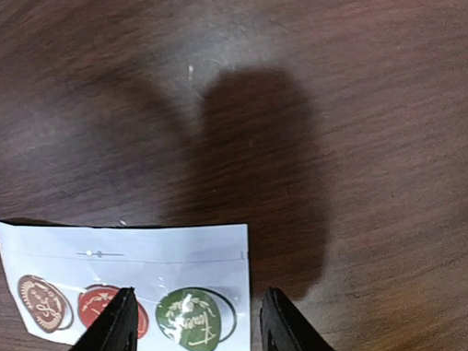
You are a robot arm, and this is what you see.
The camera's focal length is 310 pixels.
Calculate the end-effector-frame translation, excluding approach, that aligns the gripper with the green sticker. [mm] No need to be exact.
Left: 4 millimetres; down: 25 millimetres
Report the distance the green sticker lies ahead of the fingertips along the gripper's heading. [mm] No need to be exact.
Around 13 millimetres
